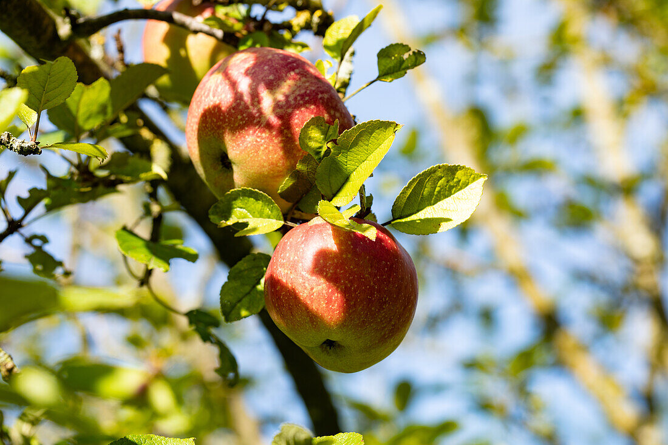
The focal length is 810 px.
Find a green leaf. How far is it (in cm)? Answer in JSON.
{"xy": [438, 199], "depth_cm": 38.2}
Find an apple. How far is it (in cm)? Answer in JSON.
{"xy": [256, 118], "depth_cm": 39.4}
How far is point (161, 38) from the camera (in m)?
0.505
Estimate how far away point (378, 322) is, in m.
0.374
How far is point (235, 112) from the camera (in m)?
0.397
